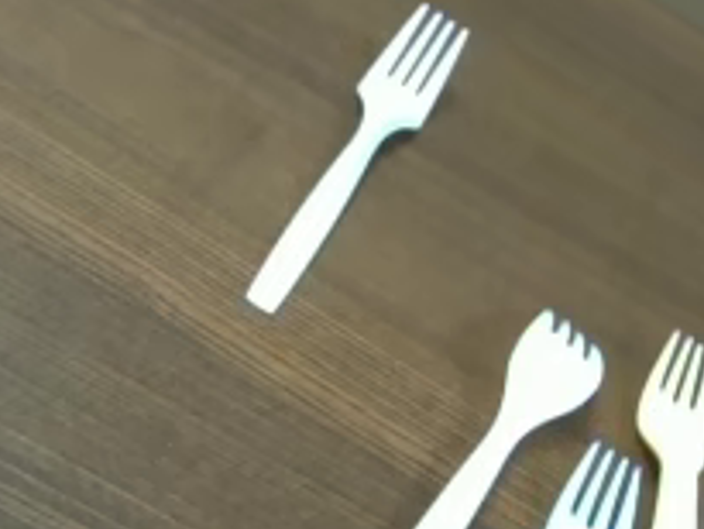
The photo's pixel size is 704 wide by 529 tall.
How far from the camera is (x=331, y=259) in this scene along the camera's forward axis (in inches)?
13.61

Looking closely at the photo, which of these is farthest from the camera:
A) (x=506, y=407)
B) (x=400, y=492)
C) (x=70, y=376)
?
(x=506, y=407)

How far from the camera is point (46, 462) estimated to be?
0.821 ft

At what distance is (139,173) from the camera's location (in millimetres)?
333

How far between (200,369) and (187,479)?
0.115 ft

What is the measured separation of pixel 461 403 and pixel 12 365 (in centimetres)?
13.2

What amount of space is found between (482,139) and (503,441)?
0.150 m

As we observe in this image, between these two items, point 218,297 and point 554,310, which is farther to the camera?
point 554,310

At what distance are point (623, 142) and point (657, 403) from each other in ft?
0.508

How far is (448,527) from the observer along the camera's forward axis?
291 millimetres

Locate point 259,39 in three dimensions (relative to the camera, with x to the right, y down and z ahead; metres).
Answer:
(-0.034, -0.080, 0.410)

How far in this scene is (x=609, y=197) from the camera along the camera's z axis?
449mm

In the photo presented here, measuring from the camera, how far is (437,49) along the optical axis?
1.494 ft

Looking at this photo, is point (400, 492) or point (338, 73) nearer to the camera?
point (400, 492)

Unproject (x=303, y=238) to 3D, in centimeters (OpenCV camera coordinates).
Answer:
(-1.5, -0.7, 34.5)

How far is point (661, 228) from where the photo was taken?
450 millimetres

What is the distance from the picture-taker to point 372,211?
37.2 cm

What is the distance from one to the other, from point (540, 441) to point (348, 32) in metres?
0.188

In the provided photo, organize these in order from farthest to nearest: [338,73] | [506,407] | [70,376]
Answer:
[338,73], [506,407], [70,376]

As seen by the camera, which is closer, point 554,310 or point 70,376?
point 70,376

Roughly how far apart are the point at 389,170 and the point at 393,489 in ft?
0.440

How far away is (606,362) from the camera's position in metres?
0.374

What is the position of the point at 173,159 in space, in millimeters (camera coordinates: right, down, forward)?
(-55, -31, 343)
